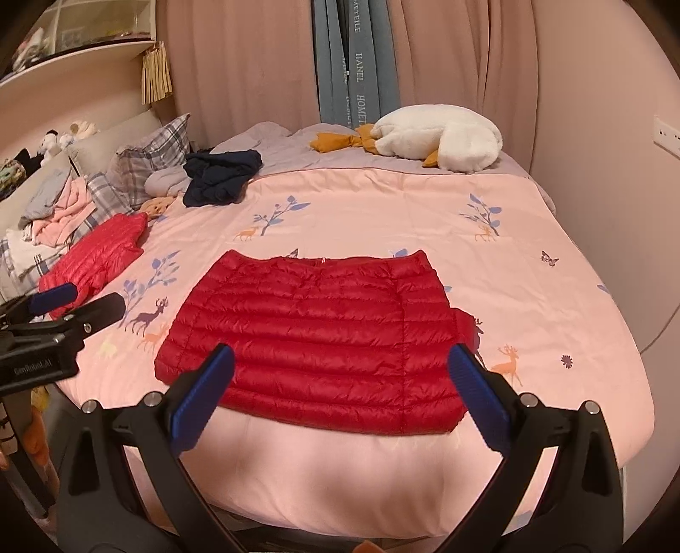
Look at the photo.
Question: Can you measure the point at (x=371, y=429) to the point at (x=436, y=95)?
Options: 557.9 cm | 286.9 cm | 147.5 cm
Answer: 147.5 cm

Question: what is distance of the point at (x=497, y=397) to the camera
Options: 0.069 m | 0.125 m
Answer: 0.069 m

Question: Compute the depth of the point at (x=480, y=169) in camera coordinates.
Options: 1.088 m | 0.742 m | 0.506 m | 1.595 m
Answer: 0.742 m

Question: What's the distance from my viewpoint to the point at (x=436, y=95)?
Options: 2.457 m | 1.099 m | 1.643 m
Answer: 1.099 m

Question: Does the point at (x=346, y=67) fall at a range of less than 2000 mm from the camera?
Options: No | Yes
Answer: Yes

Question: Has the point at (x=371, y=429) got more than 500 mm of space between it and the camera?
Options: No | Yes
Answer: No

